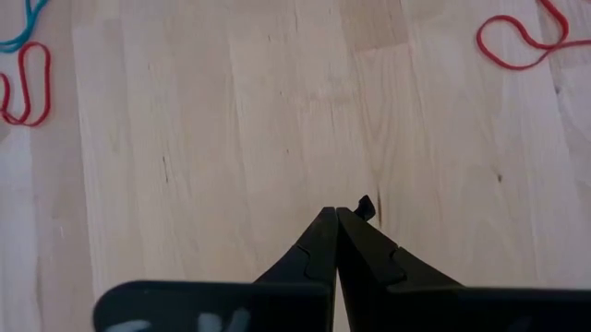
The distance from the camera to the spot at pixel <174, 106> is 10 inches.
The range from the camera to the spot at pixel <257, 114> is 9 inches.
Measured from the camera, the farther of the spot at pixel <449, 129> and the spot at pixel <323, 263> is the spot at pixel <449, 129>.
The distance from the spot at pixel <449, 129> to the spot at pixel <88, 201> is 12 inches.
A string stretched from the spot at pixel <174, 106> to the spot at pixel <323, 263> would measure 9 inches.
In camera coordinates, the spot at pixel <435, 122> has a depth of 9 inches.
